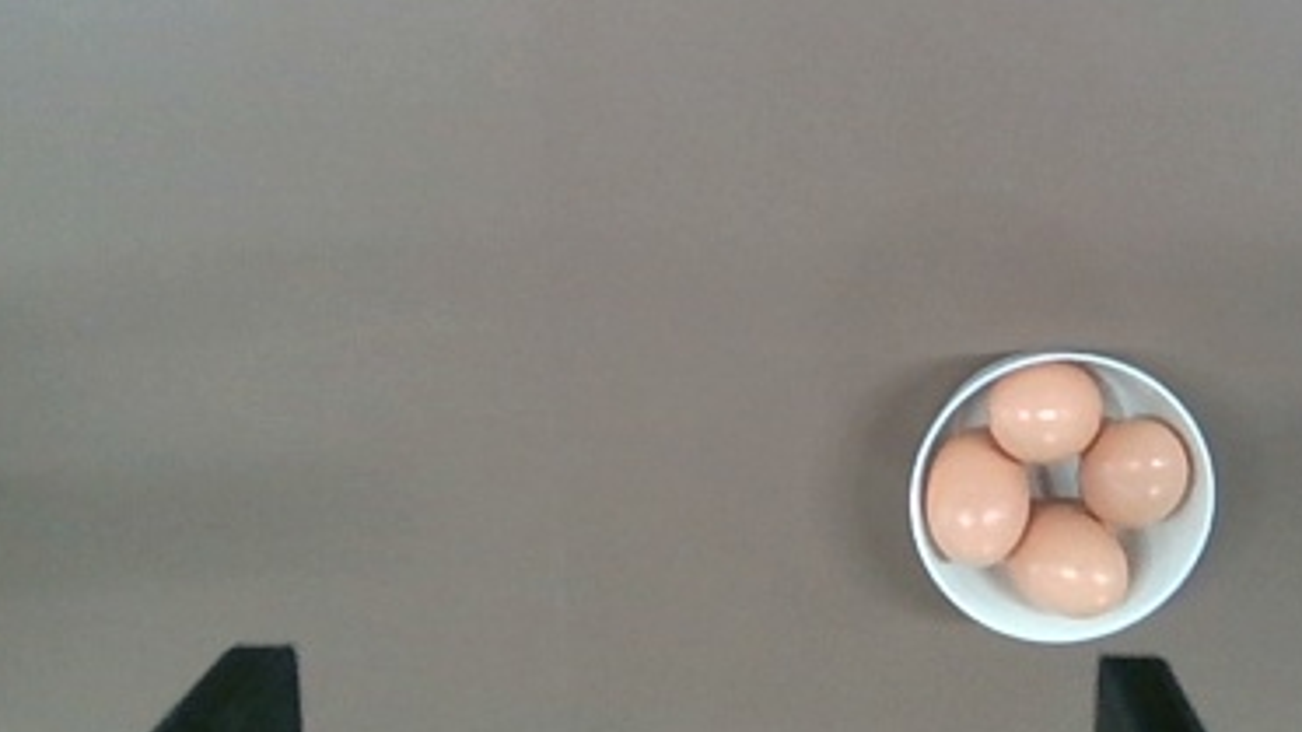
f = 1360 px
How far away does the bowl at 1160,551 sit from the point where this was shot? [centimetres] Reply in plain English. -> The range from the camera to the bowl at 1160,551 is 53.4 cm.
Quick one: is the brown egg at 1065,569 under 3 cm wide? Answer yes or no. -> No.
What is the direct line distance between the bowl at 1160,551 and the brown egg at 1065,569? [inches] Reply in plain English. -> The Euclidean distance from the bowl at 1160,551 to the brown egg at 1065,569 measures 1.7 in.
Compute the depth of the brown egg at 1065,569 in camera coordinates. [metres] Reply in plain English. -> In this image, the depth of the brown egg at 1065,569 is roughly 0.517 m.
